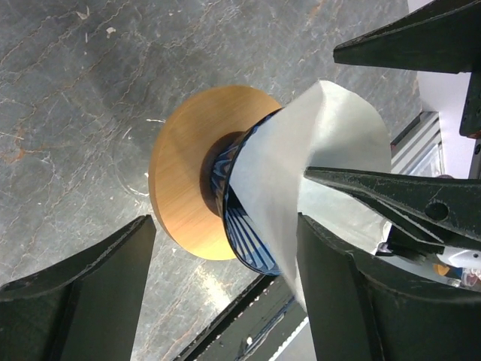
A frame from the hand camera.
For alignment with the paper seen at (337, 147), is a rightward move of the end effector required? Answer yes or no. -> yes
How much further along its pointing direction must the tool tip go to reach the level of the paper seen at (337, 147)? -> The remaining forward travel before the fingers are even with the paper seen at (337, 147) is 4.3 cm.
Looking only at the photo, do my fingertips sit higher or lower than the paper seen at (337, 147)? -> In the photo, the fingertips appear lower than the paper seen at (337, 147).
